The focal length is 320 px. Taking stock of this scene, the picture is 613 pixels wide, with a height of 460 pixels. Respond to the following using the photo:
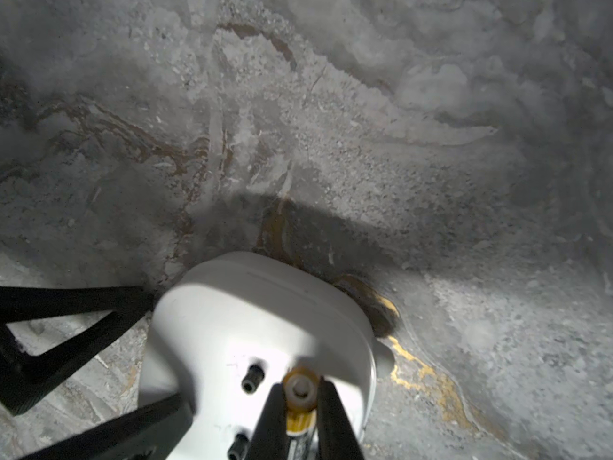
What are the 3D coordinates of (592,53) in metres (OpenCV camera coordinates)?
(0.093, -0.054, 0.102)

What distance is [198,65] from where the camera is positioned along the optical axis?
139 mm

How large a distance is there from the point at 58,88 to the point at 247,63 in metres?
0.107

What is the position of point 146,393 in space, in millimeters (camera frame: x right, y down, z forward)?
(-65, 62, 130)

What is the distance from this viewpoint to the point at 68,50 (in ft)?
0.512

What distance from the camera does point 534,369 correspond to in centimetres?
12.5

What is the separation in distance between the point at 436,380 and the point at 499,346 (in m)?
0.029

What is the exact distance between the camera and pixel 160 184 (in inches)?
6.13

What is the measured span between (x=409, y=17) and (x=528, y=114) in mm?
53

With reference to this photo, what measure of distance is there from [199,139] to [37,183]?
0.359 feet

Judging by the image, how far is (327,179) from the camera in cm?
13.3

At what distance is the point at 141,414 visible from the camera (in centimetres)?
10.8

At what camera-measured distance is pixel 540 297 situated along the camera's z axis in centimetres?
11.9

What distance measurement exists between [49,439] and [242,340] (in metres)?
0.214

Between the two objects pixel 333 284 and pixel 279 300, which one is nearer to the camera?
pixel 279 300

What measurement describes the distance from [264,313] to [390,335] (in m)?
0.061

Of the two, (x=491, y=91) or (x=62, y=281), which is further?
(x=62, y=281)

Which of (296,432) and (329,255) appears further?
(329,255)

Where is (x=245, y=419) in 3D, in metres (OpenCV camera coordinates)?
(-0.023, 0.064, 0.117)

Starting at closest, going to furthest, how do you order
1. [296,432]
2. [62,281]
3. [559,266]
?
[296,432] → [559,266] → [62,281]

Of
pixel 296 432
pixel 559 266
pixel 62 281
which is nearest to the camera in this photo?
pixel 296 432

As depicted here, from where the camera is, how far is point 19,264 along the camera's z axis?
0.195 meters

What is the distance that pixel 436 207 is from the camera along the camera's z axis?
123mm
